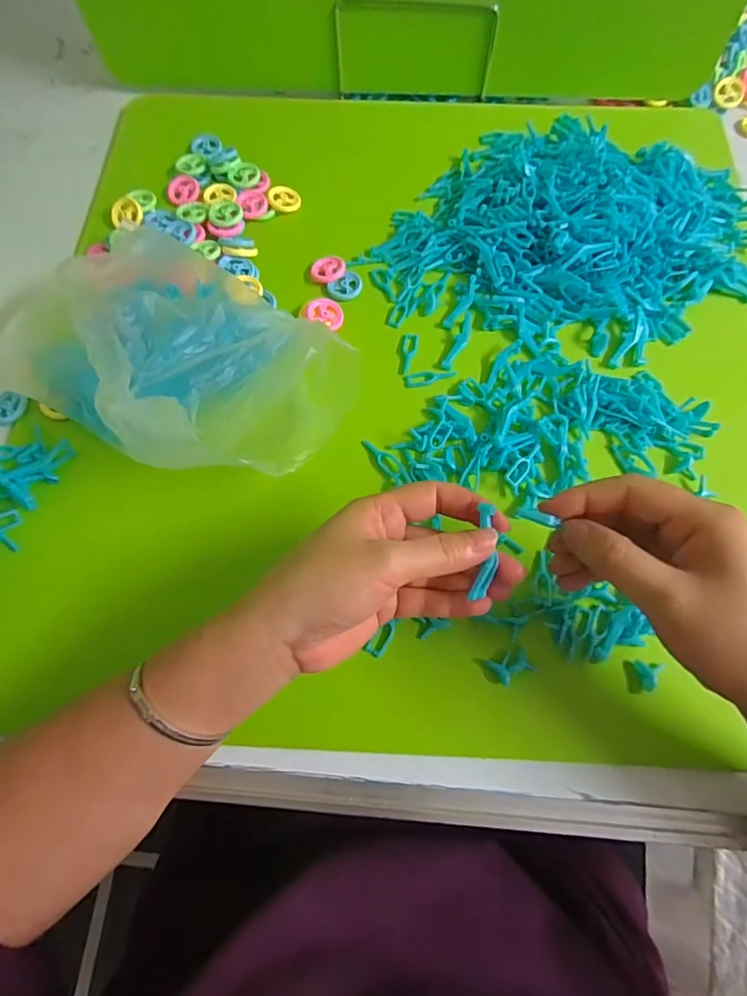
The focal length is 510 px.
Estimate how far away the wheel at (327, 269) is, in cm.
43.4
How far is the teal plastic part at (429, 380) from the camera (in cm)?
40.0
